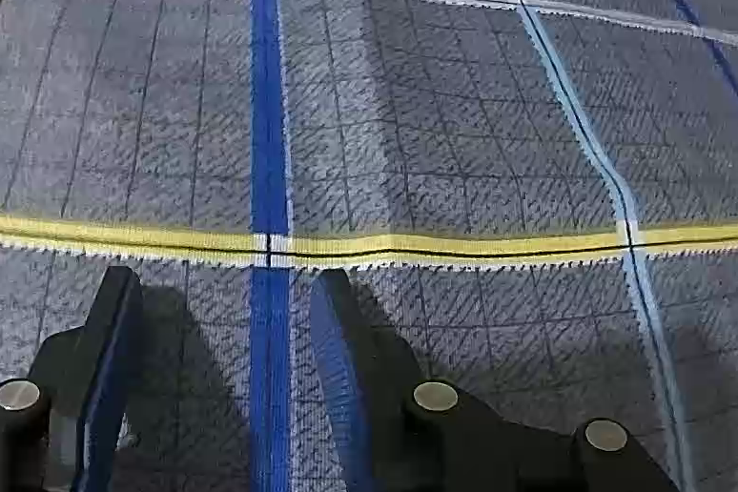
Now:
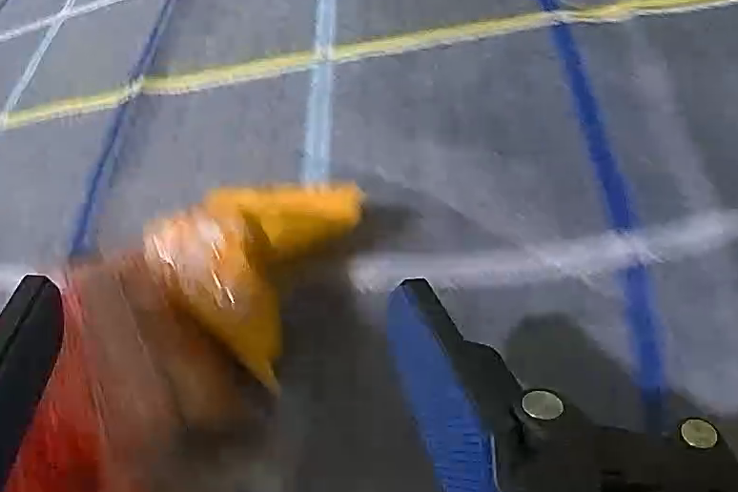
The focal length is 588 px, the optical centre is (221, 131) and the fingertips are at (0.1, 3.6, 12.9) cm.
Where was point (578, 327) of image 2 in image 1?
[202, 13]
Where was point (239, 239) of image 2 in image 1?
out of view
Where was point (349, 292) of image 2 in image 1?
out of view
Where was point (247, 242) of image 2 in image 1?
out of view
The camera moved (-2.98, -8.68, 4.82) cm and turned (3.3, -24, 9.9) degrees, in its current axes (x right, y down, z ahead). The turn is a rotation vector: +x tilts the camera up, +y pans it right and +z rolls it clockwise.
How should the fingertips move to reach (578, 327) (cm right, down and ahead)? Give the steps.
In image 1: (202, 13)
Lens distortion: too large to triangulate
Estimated depth ≈ 13.3 cm
Right of the camera ≈ 9.8 cm
Down from the camera ≈ 5.4 cm
Offset = (right, down, depth) − fingertips = (9.8, 5.4, 13.3) − (0.1, 3.6, 12.9) = (9.7, 1.8, 0.4) cm
Is that point where the fingertips would close? no
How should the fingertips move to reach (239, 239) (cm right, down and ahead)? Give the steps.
In image 1: out of view, so can't triangulate
Estimated depth ≈ 16.4 cm
Right of the camera = (x − centre x) × depth / focal length = (239 − 221) × 16.4 / 588 = 0.5 cm
Down from the camera = (y − centre y) × depth / focal length = (239 − 131) × 16.4 / 588 = 3.0 cm
Offset = (right, down, depth) − fingertips = (0.5, 3.0, 16.4) − (0.1, 3.6, 12.9) = (0.4, -0.6, 3.5) cm
Is that point where the fingertips would close? no
